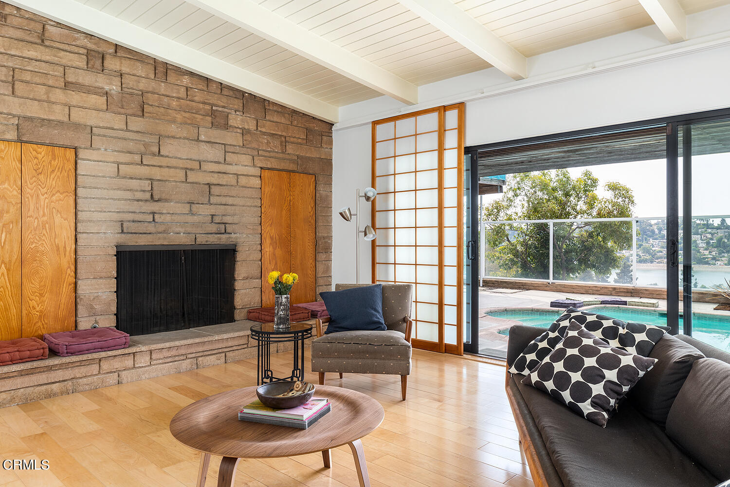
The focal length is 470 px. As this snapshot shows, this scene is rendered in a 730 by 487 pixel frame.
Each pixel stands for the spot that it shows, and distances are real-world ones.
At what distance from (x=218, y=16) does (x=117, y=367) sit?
9.30ft

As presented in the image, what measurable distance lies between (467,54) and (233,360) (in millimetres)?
3575

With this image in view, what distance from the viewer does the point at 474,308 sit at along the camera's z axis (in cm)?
464

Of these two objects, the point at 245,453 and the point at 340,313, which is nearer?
the point at 245,453

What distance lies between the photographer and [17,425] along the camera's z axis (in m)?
2.90

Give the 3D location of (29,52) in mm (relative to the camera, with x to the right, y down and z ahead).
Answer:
(-2628, -1498, 3680)

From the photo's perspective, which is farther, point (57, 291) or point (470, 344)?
point (470, 344)

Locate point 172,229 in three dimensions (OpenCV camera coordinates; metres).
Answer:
(-1.85, -0.14, 4.49)

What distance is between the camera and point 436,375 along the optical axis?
4.00 metres

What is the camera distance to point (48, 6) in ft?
11.9

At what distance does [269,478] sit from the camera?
2248 millimetres

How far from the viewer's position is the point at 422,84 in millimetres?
4980

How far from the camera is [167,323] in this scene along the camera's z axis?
450 centimetres

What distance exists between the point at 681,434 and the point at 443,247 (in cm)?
327

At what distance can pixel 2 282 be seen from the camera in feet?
11.8

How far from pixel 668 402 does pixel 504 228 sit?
7682 millimetres

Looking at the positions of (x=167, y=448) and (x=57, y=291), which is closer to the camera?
(x=167, y=448)

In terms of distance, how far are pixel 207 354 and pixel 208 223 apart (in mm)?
1310

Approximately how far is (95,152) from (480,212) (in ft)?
23.8

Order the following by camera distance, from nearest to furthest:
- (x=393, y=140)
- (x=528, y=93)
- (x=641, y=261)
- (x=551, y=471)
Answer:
(x=551, y=471), (x=528, y=93), (x=393, y=140), (x=641, y=261)

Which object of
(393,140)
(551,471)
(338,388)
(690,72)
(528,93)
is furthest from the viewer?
(393,140)

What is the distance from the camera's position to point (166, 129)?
4441 mm

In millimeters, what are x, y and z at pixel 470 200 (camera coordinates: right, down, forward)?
(1052, -428, 4664)
